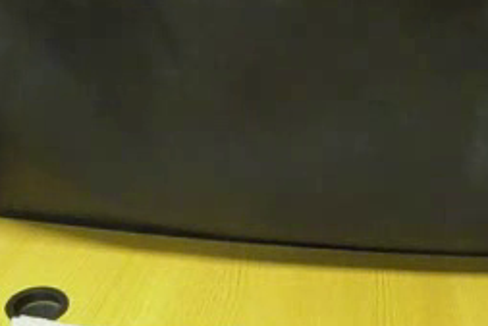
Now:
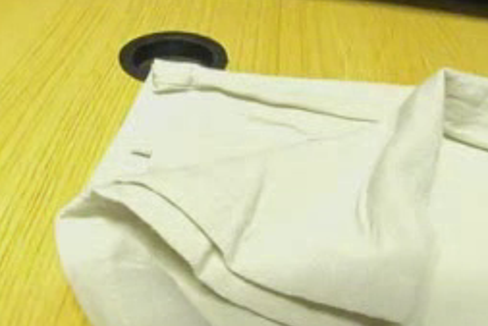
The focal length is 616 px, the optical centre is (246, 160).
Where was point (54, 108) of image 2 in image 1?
out of view
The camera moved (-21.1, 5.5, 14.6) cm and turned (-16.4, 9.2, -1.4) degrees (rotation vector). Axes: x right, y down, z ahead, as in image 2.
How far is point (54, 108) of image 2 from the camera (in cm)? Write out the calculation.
In image 1: out of view, so can't triangulate
Depth by eye ≈ 27.5 cm
